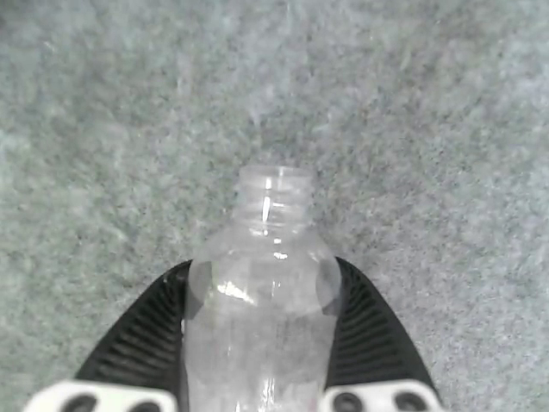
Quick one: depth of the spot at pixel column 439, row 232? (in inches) 5.9in.
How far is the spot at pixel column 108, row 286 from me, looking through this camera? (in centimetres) 13.8cm.
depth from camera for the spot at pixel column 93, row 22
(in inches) 4.6in.
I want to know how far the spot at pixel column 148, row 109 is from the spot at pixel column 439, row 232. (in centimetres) 11.5cm.
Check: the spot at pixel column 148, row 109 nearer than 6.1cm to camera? No.
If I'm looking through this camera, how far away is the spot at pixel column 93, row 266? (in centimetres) 13.5cm.
